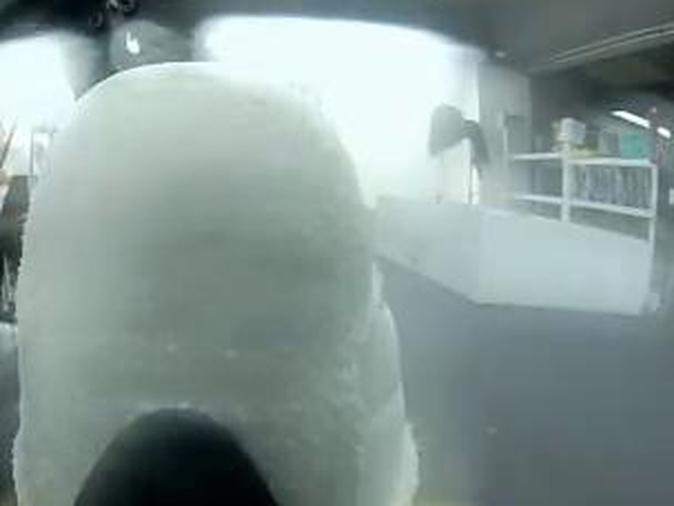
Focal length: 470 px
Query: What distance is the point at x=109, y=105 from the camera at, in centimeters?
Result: 8.1 centimeters
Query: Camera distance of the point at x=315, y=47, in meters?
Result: 4.459 meters
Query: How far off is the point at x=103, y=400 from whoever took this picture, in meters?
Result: 0.071 meters
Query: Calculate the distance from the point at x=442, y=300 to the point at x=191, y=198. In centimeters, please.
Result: 43.7 centimeters
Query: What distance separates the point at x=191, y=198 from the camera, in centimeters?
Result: 7.9 centimeters
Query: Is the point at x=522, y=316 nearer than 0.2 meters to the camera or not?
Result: No
